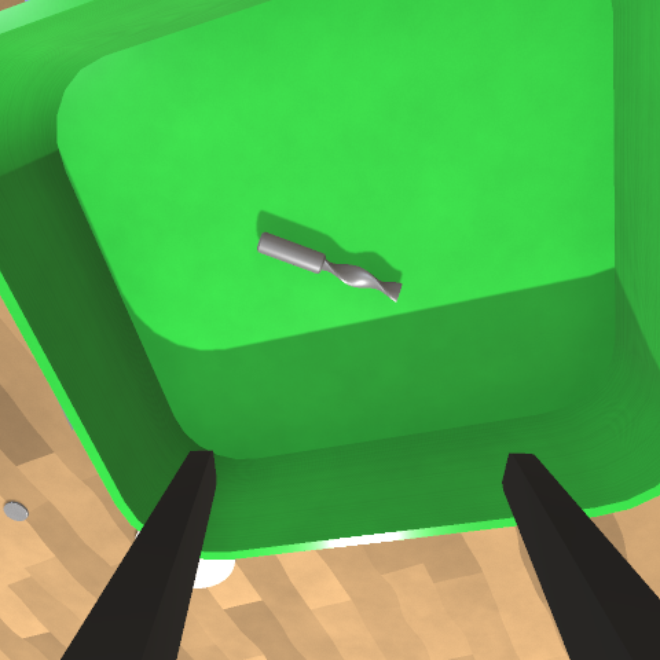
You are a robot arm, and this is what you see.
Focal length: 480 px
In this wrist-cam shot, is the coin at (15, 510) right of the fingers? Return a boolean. False
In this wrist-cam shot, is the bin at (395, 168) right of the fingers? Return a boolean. True
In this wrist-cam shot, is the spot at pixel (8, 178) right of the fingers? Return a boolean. False
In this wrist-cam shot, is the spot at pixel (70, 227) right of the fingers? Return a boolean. False
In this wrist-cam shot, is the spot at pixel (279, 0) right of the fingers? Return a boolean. False
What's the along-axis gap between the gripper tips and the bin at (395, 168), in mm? ~186 millimeters
